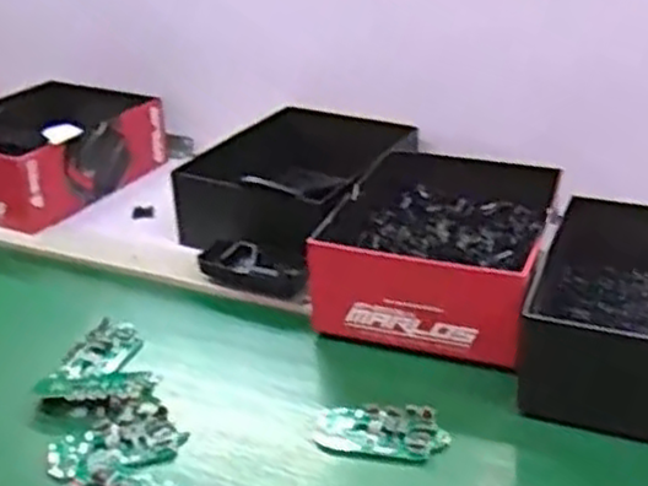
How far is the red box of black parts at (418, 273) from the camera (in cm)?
81.4
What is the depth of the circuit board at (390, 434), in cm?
64.2
